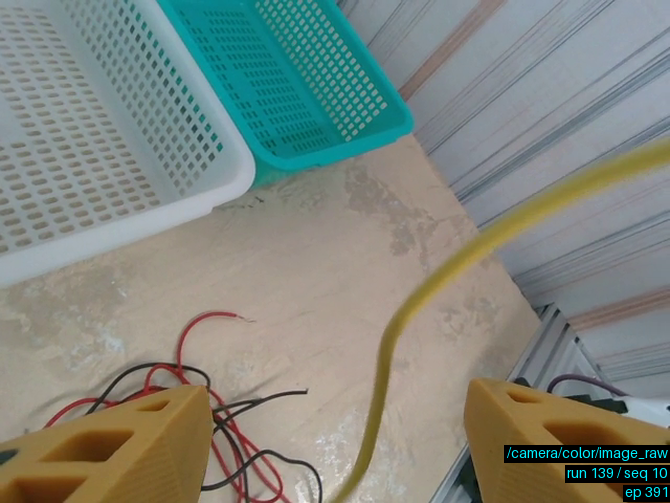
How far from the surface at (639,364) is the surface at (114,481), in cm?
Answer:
84.9
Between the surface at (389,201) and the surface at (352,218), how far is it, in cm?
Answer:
8.9
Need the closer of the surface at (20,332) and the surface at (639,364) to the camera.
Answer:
surface at (20,332)
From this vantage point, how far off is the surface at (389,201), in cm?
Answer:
60.3
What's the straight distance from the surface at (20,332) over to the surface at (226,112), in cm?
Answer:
23.5
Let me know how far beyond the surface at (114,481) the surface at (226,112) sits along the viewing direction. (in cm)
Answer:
30.0
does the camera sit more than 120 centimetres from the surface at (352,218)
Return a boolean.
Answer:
False
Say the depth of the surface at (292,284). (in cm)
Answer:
44.8
